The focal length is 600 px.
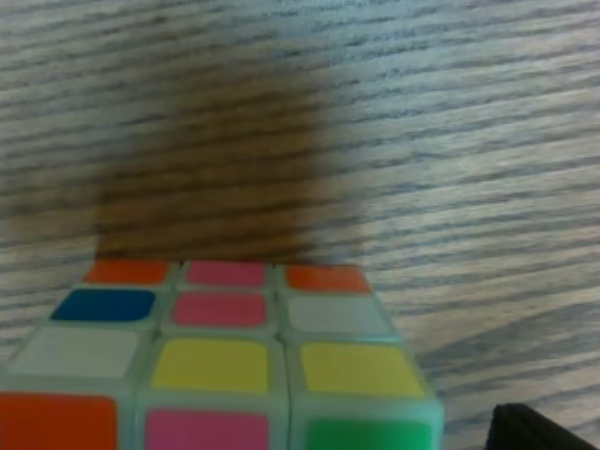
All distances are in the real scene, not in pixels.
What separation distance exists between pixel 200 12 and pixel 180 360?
69 millimetres

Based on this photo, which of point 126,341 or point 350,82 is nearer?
point 126,341

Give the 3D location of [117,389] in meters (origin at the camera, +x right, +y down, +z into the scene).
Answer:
(-0.022, 0.020, 0.070)

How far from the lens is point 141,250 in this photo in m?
0.124

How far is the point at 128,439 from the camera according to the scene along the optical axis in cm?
7.0

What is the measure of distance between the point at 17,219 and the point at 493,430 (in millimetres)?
97

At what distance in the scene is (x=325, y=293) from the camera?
0.361ft

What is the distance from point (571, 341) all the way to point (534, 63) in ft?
0.196

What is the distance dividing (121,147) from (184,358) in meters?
0.056

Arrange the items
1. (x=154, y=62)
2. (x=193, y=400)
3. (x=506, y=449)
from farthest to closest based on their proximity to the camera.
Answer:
(x=154, y=62), (x=506, y=449), (x=193, y=400)

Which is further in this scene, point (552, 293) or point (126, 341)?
point (552, 293)

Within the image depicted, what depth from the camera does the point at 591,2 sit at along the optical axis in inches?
4.77

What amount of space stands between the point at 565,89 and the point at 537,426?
6.9cm

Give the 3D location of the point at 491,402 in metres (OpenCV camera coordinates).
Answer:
(0.042, 0.039, 0.138)

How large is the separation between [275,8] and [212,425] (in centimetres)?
8.0

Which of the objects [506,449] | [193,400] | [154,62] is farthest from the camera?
[154,62]

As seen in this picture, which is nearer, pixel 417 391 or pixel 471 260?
pixel 417 391

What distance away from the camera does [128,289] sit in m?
0.104

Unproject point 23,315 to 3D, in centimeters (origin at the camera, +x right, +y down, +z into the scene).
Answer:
(-6.0, 2.0, 12.4)

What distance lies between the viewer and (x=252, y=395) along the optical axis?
0.237 ft

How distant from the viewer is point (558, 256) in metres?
0.132

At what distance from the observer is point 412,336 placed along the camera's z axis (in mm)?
133

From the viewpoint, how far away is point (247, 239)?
125mm
